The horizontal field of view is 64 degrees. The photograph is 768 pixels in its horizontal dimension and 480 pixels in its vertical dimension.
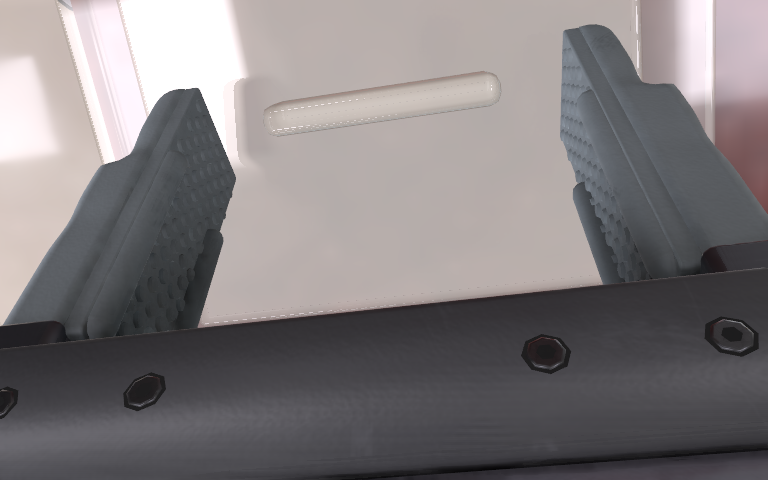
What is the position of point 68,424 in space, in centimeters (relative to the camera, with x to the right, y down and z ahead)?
(-3.4, 2.0, 6.5)

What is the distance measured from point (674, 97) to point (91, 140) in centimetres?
112.7

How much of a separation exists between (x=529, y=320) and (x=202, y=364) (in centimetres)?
3.6

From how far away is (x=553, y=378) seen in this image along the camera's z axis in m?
0.059

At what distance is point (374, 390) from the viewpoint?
6.2 cm

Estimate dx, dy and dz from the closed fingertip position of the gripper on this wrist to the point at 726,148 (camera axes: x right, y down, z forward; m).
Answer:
(0.095, 0.006, 0.020)

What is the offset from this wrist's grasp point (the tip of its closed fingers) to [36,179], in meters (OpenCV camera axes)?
(-0.628, -0.077, 0.953)

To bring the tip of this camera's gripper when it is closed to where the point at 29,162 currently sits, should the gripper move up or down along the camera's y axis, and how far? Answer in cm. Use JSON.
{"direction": "up", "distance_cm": 10.7}

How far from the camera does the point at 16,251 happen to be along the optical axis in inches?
45.29

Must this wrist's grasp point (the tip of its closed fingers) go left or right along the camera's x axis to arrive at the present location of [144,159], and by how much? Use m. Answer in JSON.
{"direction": "left", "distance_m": 0.048}

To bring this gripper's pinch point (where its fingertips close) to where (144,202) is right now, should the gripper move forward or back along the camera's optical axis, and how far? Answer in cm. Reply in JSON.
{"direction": "back", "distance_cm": 3.7}

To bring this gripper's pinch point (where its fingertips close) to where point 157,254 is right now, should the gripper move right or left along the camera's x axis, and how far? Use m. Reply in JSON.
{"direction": "left", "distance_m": 0.043}

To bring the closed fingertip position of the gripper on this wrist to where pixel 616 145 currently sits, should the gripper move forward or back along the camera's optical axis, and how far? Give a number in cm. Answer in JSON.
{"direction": "back", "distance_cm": 4.8}

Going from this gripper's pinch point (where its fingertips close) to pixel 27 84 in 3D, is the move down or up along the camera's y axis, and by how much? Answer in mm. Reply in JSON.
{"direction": "up", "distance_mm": 236}

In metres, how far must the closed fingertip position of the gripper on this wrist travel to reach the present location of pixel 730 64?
0.095

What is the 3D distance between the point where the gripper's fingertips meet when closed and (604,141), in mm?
61

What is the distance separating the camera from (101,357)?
0.235 ft

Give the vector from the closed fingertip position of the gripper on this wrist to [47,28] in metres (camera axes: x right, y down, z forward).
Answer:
(-0.562, -0.321, 0.869)

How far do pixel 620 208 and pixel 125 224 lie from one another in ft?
0.276

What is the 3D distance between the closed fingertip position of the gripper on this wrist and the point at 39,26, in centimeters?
109.1
